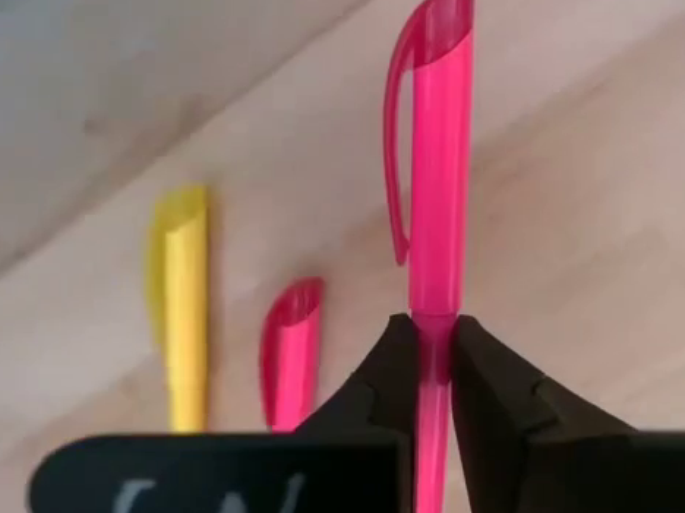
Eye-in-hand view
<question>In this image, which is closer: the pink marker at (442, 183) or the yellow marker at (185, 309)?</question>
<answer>pink marker</answer>
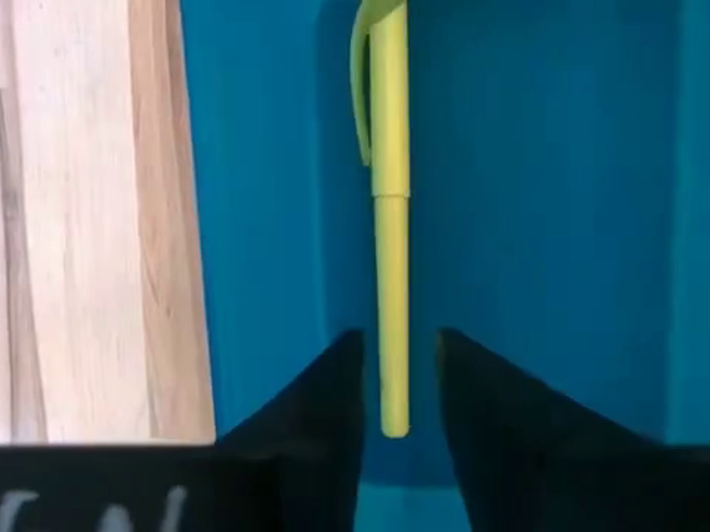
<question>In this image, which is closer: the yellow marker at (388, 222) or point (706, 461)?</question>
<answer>point (706, 461)</answer>
